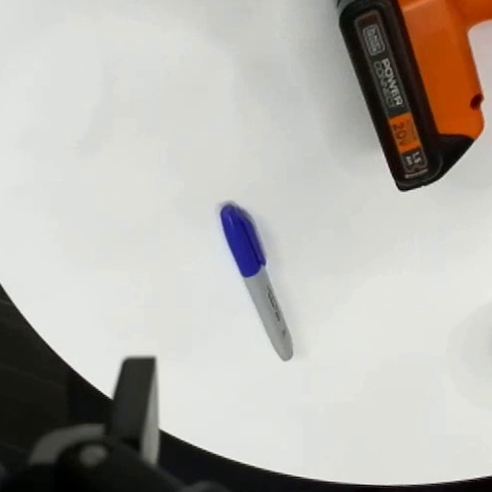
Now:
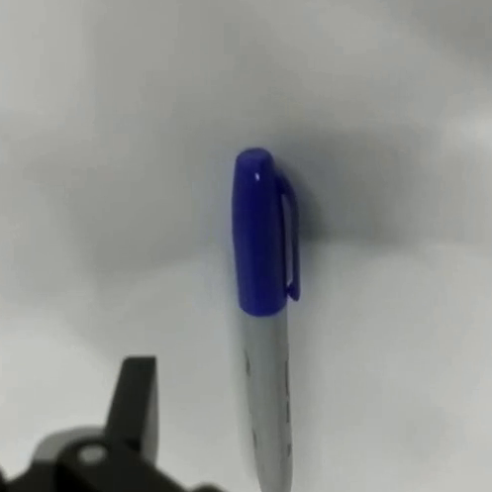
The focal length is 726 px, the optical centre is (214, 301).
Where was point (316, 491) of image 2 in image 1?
[308, 352]
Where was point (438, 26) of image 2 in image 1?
[289, 135]
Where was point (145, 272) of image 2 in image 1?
[194, 263]
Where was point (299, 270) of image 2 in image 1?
[263, 249]
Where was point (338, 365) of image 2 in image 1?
[298, 288]
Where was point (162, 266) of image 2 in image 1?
[201, 259]
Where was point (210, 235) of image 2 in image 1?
[218, 241]
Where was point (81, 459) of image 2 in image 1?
on the gripper
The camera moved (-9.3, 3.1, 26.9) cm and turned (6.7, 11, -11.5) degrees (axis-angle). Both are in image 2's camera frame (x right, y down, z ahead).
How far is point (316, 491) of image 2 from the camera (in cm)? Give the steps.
Match in image 1: (308, 352)
Lens distortion: small
With the camera's turn undone = (308, 352) rotated by (-6.7, -11, 11.5) degrees = (148, 442)
Parallax in x = 148 - 316 = -168 px
Pixels from centre = 148 - 214 = -66 px
Depth = (focal length * move right - pixels from centre * move ahead) / parallax = (726 * (-9.3) - (-66) * 26.9) / (-168) = (-6751.8 - (-1775.4)) / (-168) = -4976.4 / (-168) = 29.6 cm
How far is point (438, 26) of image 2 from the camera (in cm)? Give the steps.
Match in image 1: (289, 135)
Lens distortion: small
With the camera's turn undone = (289, 135) rotated by (-6.7, -11, 11.5) degrees = (172, 227)
Parallax in x = 172 - 438 = -266 px
Pixels from centre = 172 - 214 = -42 px
Depth = (focal length * move right - pixels from centre * move ahead) / parallax = (726 * (-9.3) - (-42) * 26.9) / (-266) = (-6751.8 - (-1129.8)) / (-266) = -5622 / (-266) = 21.1 cm
